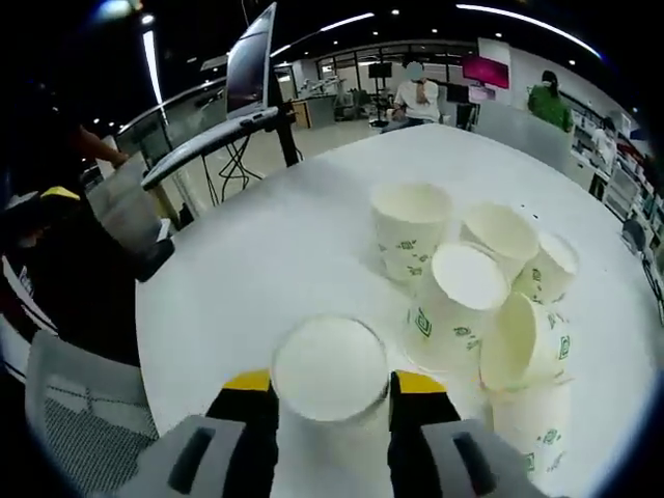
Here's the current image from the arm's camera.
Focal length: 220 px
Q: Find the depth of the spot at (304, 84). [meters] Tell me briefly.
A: 3.62 meters or so.
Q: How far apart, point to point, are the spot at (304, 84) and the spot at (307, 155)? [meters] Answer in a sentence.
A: The distance is about 2.78 meters.
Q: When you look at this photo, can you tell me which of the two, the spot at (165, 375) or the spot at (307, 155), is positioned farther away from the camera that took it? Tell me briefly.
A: The spot at (307, 155).
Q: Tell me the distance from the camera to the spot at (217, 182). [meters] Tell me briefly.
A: Roughly 2.46 meters.
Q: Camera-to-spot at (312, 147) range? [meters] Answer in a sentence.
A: The depth is 2.93 meters.
